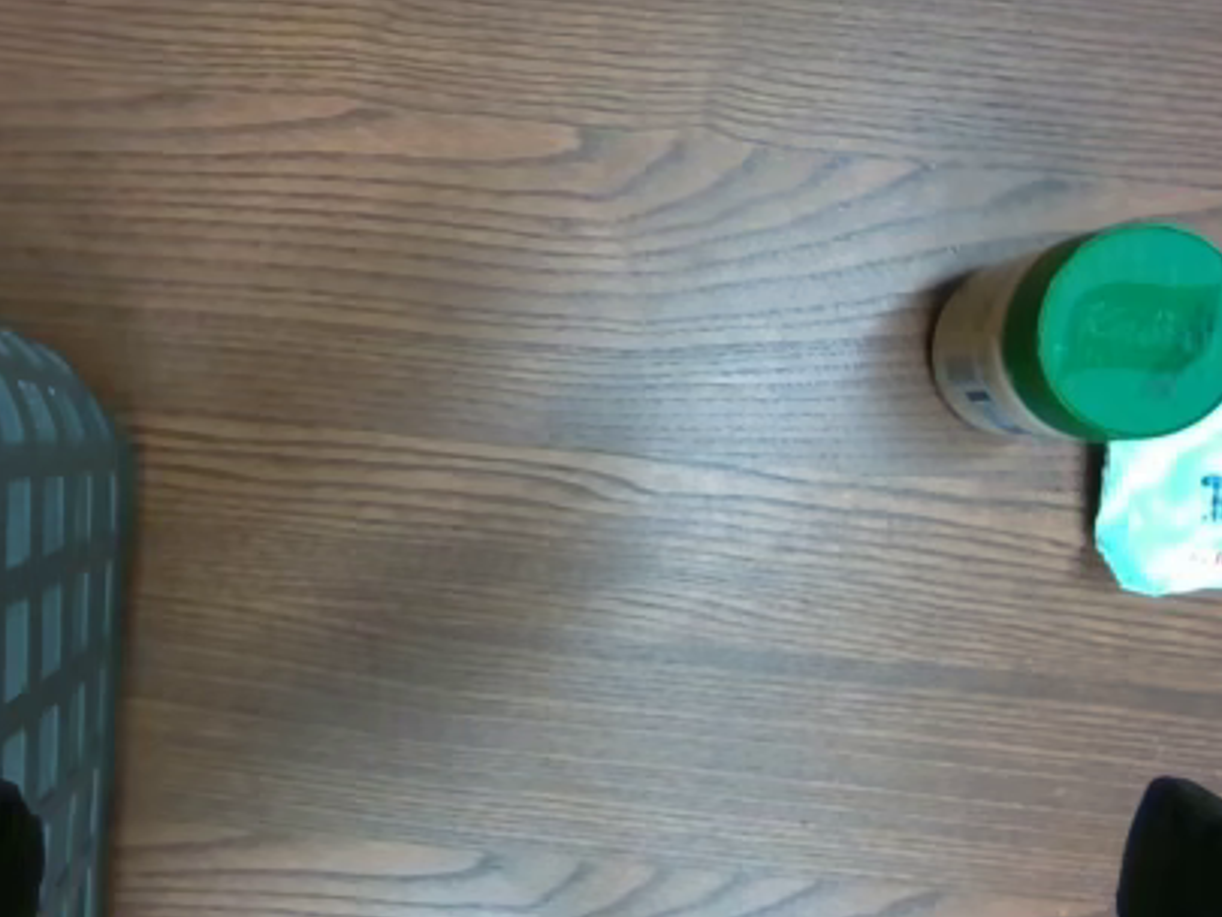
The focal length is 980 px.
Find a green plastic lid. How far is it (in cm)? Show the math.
Pixel: (1129, 318)
Endpoints: (1125, 227), (1125, 438)
Span in the image = 438 - 227 = 211 px
Real span ≈ 6.3 cm
Distance = focal length * real span / span in the image = 980 * 6.3 / 211 = 29.3 cm
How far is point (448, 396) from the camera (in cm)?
37.9
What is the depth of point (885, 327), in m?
0.377
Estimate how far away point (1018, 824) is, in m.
0.392
